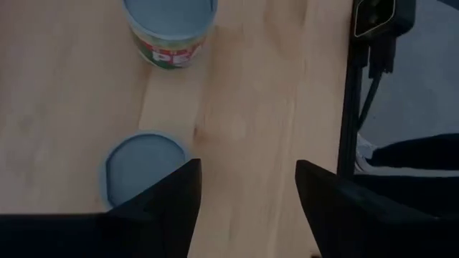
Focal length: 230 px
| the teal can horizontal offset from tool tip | left 73mm |
